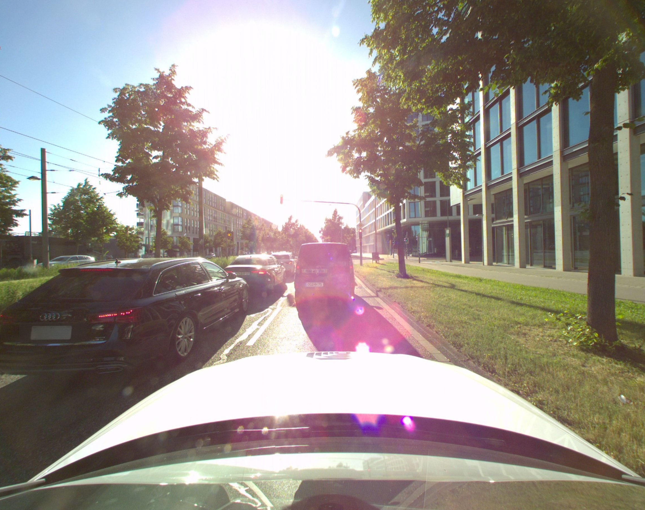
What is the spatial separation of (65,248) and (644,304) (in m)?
49.8

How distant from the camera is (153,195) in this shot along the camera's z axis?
14.3m

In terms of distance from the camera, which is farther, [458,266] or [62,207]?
[62,207]

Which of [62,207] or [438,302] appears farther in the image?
[62,207]

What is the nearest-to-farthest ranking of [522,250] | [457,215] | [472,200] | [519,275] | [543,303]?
[543,303]
[519,275]
[522,250]
[472,200]
[457,215]

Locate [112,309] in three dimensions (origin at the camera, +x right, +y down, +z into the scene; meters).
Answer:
(-2.33, 0.60, 3.06)

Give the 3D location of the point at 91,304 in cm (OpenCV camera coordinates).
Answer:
(-250, 52, 298)

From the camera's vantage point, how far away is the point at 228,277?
6006 millimetres

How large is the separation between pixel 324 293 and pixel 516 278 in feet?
38.8

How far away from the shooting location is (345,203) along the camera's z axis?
77.3 feet

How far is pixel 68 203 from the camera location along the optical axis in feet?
108

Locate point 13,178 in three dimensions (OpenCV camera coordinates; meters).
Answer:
(-17.72, -4.34, 15.64)

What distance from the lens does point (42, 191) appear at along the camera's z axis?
62.7 feet

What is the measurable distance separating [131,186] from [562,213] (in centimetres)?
2405

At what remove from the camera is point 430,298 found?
24.6ft

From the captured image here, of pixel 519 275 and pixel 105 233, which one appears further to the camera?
pixel 105 233

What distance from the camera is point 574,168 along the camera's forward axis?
1813cm

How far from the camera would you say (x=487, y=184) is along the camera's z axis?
24.2m

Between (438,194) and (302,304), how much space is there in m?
46.6

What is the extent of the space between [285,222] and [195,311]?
66.3 metres

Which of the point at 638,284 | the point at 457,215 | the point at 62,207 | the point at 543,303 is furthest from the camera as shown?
the point at 457,215

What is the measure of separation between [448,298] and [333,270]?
3.42 m

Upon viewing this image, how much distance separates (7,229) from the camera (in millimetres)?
26373
